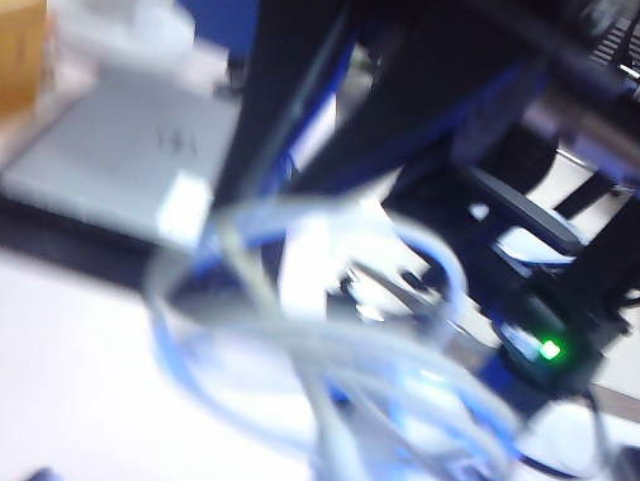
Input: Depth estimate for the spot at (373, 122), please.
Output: about 127 mm
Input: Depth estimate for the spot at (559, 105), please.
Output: about 140 mm
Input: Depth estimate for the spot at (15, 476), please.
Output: about 313 mm
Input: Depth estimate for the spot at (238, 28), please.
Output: about 898 mm
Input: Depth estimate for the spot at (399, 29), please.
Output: about 138 mm
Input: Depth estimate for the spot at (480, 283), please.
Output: about 1236 mm
